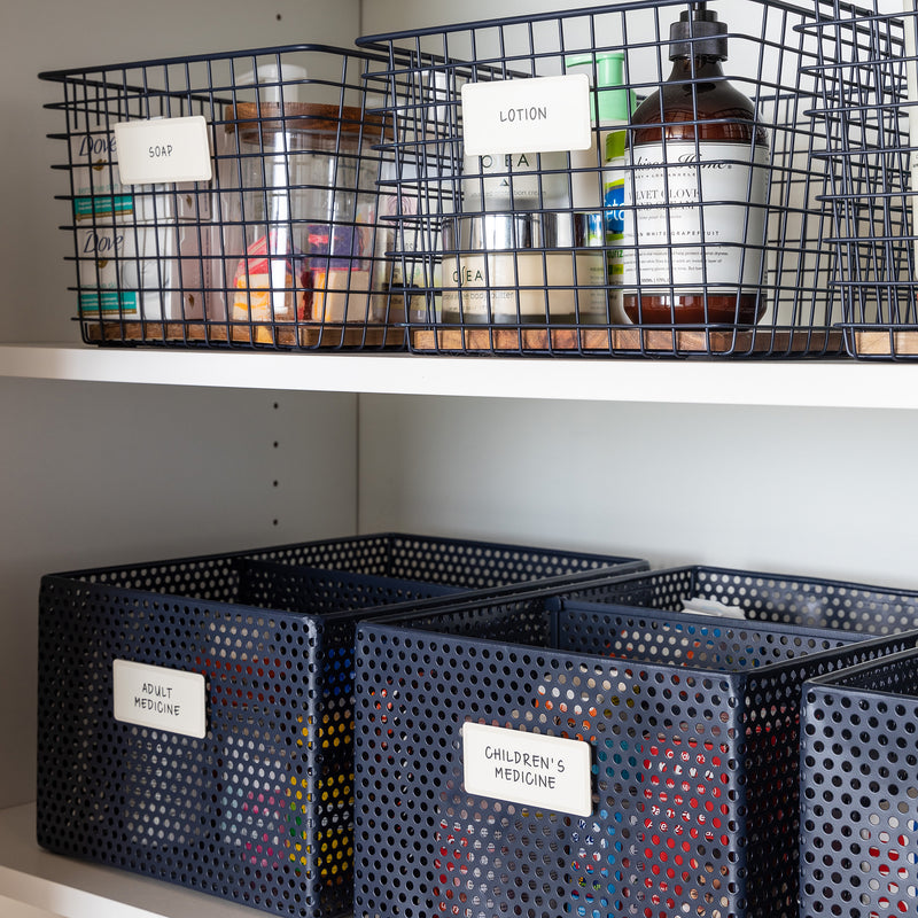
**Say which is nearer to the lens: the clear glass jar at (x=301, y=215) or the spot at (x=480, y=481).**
The clear glass jar at (x=301, y=215).

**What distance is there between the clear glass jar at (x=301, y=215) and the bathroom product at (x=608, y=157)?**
0.7 feet.

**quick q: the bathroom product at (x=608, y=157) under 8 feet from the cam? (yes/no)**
Yes.

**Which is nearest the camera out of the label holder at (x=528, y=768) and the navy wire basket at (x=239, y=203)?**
The label holder.

